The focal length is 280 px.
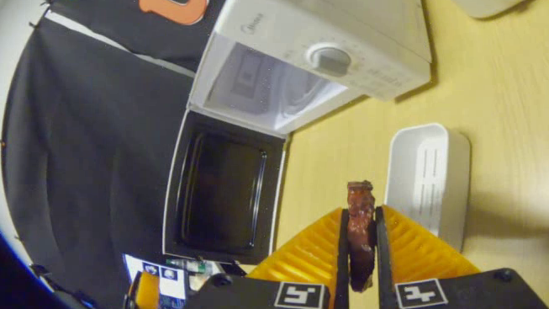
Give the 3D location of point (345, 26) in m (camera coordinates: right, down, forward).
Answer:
(0.060, -0.129, 0.208)

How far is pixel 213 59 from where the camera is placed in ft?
1.133

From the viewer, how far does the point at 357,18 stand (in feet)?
0.691

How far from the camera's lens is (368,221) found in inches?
4.90

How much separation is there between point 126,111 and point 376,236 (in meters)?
1.218

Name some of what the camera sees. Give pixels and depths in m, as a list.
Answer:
- white microwave [324,21]: 0.202 m
- white tray [428,181]: 0.245 m

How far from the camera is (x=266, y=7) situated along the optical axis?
0.195 meters

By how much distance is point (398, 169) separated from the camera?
25.7cm

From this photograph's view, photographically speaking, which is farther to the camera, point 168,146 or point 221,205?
point 168,146

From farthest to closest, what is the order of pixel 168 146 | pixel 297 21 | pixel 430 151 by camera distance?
1. pixel 168 146
2. pixel 430 151
3. pixel 297 21

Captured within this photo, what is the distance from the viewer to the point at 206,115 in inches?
21.02

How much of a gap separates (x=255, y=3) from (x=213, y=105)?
0.357 m

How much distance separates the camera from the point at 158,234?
1.280 m

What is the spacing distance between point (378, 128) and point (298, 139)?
0.785 ft

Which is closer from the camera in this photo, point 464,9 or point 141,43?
point 464,9

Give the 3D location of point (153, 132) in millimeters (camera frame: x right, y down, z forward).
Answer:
(-562, -82, 1141)

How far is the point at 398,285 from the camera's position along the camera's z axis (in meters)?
0.069

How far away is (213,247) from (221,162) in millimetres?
206
